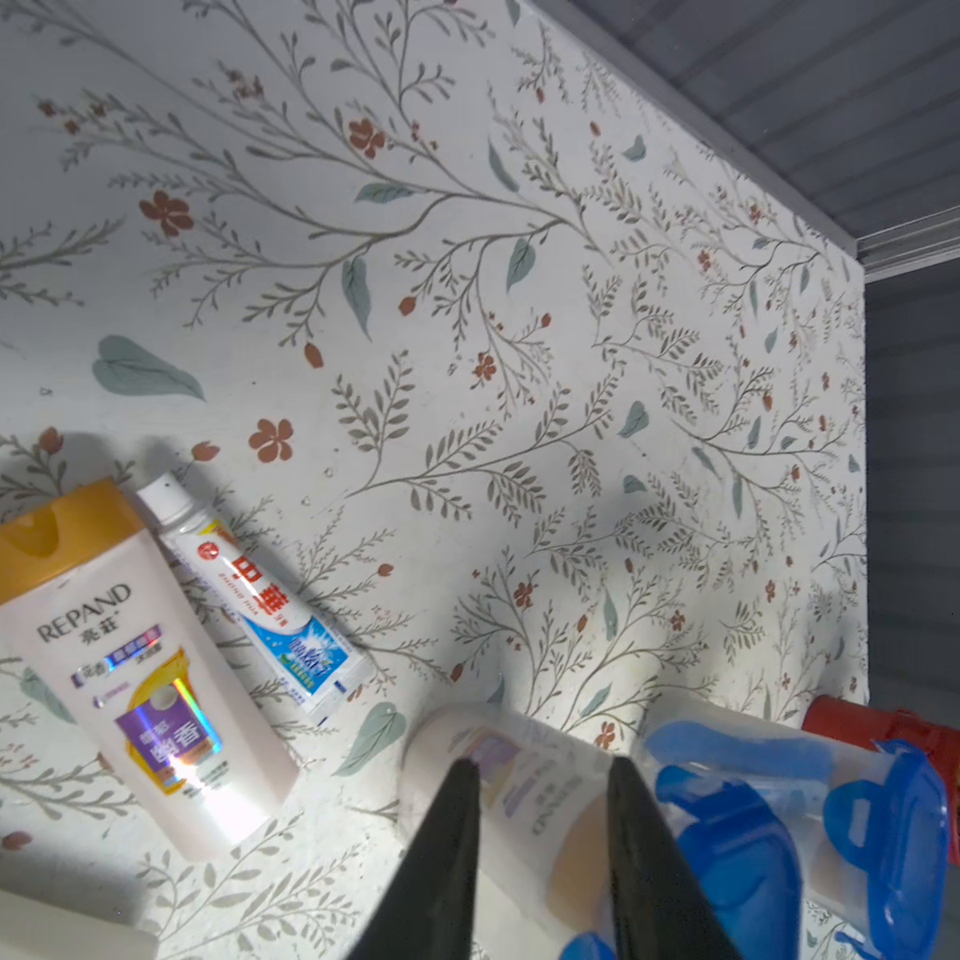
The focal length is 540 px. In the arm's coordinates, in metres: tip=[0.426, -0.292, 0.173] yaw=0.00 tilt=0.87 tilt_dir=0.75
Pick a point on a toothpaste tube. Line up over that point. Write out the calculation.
Toothpaste tube: pixel (262, 606)
Where the gripper would land: (290, 647)
Offset right in the picture ≈ -0.011 m
Offset up in the picture ≈ 0.016 m
Picture right, in the arm's axes = (cos(yaw), sin(yaw)) = (cos(0.00), sin(0.00)) = (1.000, 0.000)
Picture up, in the arm's axes = (-sin(yaw), cos(yaw)) = (0.000, 1.000)
Move = offset right * picture right + offset up * picture up = -0.011 * (1.000, 0.000) + 0.016 * (0.000, 1.000) = (-0.011, 0.016) m
New position = tip + move = (0.426, -0.292) + (-0.011, 0.016) = (0.415, -0.276) m
Distance to move = sqrt((-0.011)^2 + 0.016^2) = 0.019 m
Already lined up (within 0.02 m)? 0.019 < 0.02, so yes
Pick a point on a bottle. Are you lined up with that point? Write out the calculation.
Bottle: pixel (543, 798)
Where the gripper would land: (290, 647)
Offset right in the picture ≈ 0.059 m
Offset up in the picture ≈ -0.042 m
Picture right, in the arm's axes = (cos(yaw), sin(yaw)) = (cos(0.00), sin(0.00)) = (1.000, 0.000)
Picture up, in the arm's axes = (-sin(yaw), cos(yaw)) = (0.000, 1.000)
Move = offset right * picture right + offset up * picture up = 0.059 * (1.000, 0.000) + (-0.042) * (0.000, 1.000) = (0.059, -0.042) m
New position = tip + move = (0.426, -0.292) + (0.059, -0.042) = (0.485, -0.334) m
Distance to move = sqrt(0.059^2 + (-0.042)^2) = 0.072 m
Lined up (within 0.02 m)? 0.072 >= 0.02, so no
